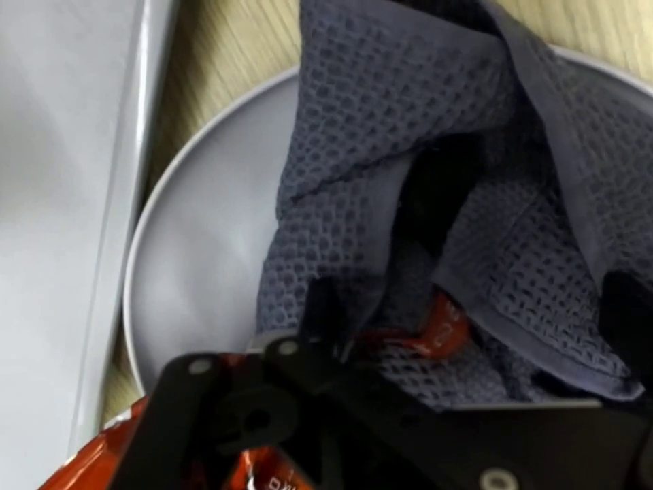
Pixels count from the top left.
<question>Quick sanity check: the spot at pixel (143,53) more than 10 cm out from the camera?</question>
<answer>yes</answer>
<question>What is the depth value of the spot at pixel (180,275)? Round it.</question>
<answer>around 22 cm</answer>
<question>From where this photo was taken, how far away is the spot at pixel (563,314)? Round it.</question>
<answer>around 15 cm</answer>
